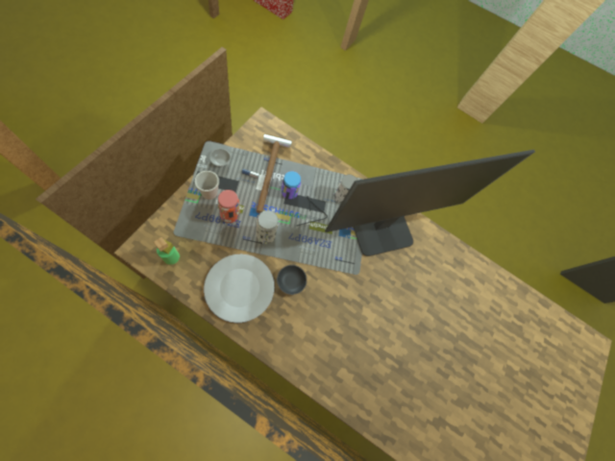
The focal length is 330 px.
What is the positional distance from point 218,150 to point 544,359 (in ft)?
4.703

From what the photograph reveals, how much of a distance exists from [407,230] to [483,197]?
153.3 cm

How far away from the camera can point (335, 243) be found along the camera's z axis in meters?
1.223

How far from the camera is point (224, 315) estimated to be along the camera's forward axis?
3.468 feet

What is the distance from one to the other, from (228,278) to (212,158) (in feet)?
1.524

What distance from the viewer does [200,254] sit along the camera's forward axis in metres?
1.127

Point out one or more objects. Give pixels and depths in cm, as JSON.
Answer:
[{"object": "monitor", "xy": [412, 199], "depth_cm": 99.2}, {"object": "plate", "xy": [238, 288], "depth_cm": 110.4}, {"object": "hammer", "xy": [270, 168], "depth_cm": 126.1}, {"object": "jar", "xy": [266, 227], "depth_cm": 104.2}]

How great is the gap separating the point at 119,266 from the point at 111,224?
2.257 ft

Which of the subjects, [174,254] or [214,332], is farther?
[214,332]

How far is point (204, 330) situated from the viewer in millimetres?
1824

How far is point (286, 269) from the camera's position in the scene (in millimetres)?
1144

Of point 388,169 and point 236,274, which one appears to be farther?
point 388,169

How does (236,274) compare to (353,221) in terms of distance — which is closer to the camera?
(353,221)

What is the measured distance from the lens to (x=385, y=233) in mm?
1260

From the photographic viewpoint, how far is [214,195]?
118.5 centimetres

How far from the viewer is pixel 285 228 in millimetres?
1211

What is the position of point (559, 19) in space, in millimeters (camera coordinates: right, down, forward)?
(1505, -1258, 1963)

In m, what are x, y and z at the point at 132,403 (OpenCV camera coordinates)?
(-0.879, 0.869, 1.649)
